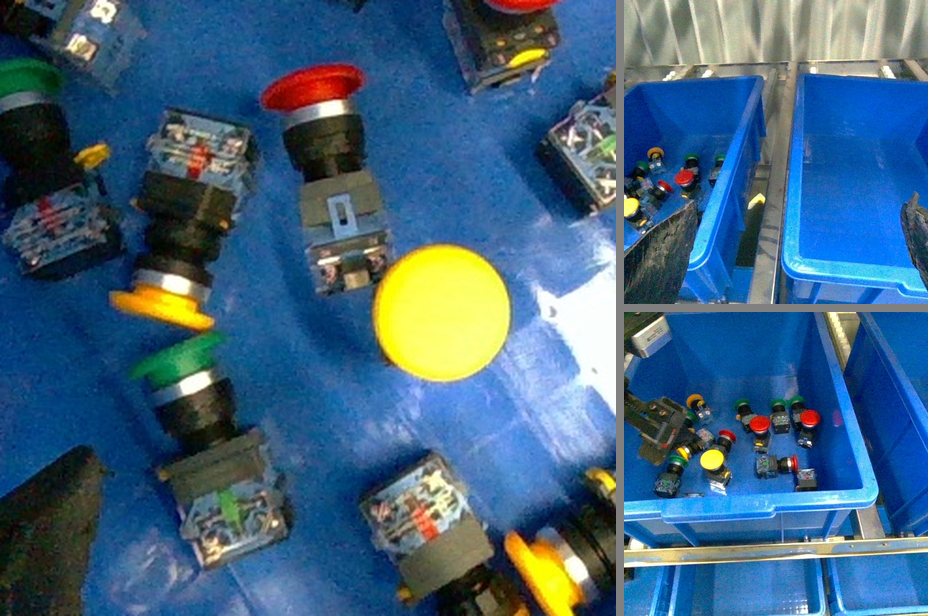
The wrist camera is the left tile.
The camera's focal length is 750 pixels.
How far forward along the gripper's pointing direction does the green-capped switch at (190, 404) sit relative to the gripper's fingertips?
13.3 centimetres
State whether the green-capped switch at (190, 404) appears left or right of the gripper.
left
